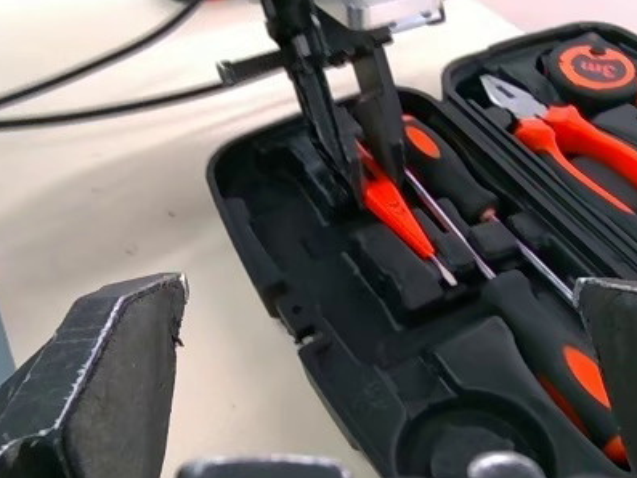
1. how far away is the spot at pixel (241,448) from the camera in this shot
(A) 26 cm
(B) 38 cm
(A) 26 cm
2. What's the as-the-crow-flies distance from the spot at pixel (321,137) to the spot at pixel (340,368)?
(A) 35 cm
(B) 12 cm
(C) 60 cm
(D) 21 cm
(B) 12 cm
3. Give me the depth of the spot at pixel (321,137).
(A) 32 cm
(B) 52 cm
(A) 32 cm
